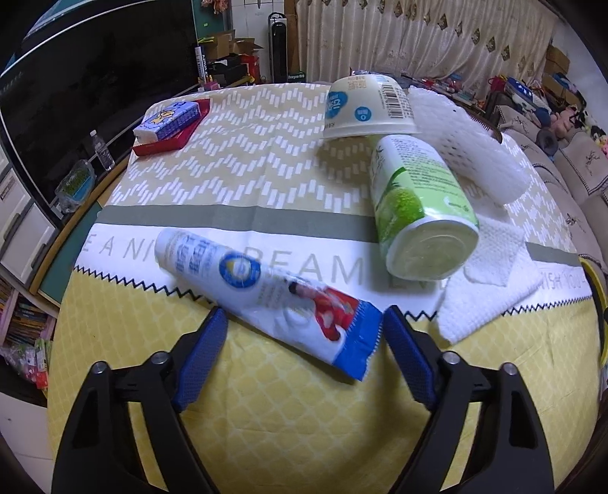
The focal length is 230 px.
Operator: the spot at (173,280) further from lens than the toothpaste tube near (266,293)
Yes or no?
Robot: Yes
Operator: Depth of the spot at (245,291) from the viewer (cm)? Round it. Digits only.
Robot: 11
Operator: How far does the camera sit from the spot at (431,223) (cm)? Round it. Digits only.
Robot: 9
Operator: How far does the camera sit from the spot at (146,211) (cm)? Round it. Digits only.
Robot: 17
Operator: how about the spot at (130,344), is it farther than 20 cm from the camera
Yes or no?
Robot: No
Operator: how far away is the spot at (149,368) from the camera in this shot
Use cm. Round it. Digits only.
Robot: 6
